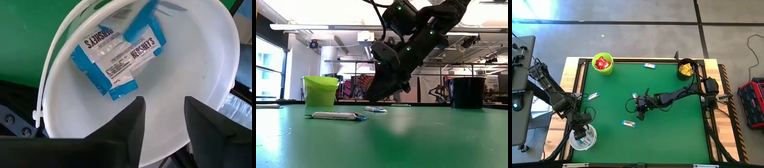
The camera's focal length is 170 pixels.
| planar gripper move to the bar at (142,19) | 2 centimeters left; 5 centimeters up |
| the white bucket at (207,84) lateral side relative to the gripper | right |
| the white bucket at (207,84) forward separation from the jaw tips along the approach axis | 6 centimeters |
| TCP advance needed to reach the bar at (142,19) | 8 centimeters |
